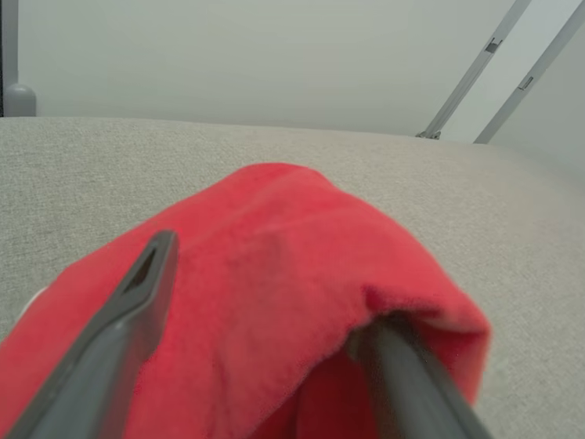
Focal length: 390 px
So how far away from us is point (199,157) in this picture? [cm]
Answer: 31.7 cm or so.
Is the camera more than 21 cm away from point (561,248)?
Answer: yes
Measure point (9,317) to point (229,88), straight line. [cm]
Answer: About 59.8 cm, straight-line.
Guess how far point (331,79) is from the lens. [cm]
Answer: Depth: 80.7 cm.
